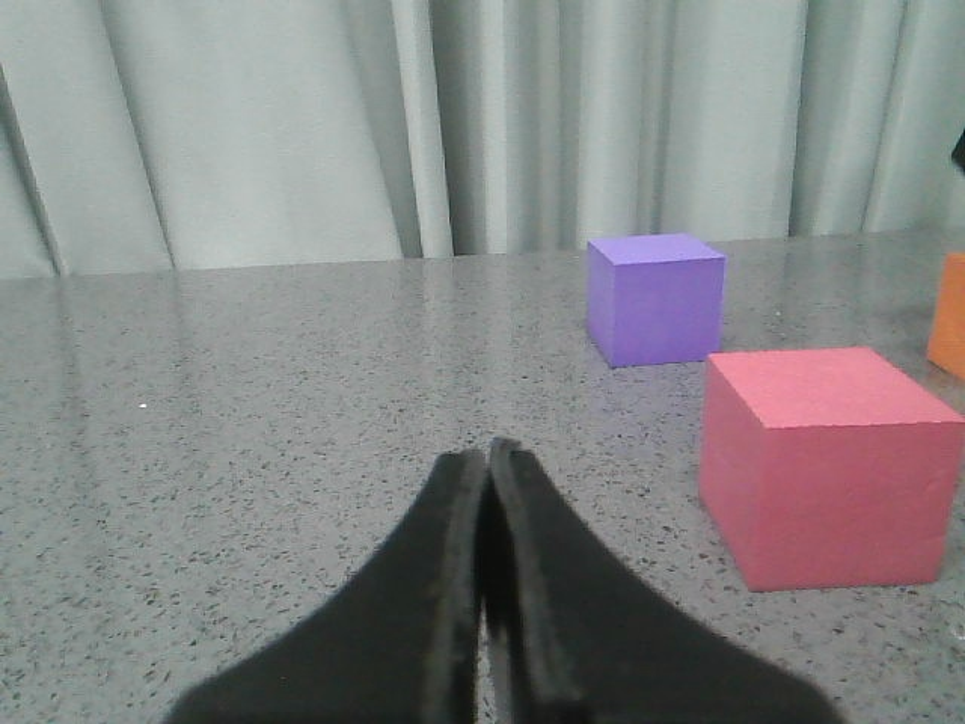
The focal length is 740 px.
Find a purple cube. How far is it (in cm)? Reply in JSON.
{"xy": [655, 287], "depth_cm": 39.7}
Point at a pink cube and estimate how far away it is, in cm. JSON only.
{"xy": [830, 456], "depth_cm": 22.2}
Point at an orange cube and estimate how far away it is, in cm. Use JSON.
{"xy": [943, 338], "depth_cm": 39.1}
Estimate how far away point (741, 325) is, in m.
0.466
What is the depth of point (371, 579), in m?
0.078
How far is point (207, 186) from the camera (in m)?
0.628
